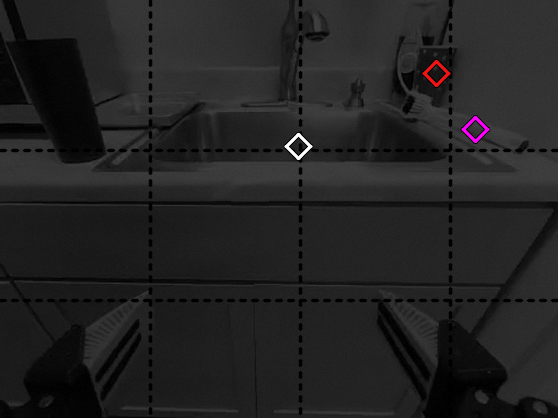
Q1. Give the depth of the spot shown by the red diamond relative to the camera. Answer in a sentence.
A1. The image puts the spot shown by the red diamond at a depth of 69.1 centimetres.

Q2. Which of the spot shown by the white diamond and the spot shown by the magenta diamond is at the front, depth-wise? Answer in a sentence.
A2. Between the spot shown by the white diamond and the spot shown by the magenta diamond, the one closer to the camera is the spot shown by the magenta diamond.

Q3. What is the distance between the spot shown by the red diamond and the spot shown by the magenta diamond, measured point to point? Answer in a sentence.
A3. As the crow flies, the spot shown by the red diamond to the spot shown by the magenta diamond is 23.7 centimetres.

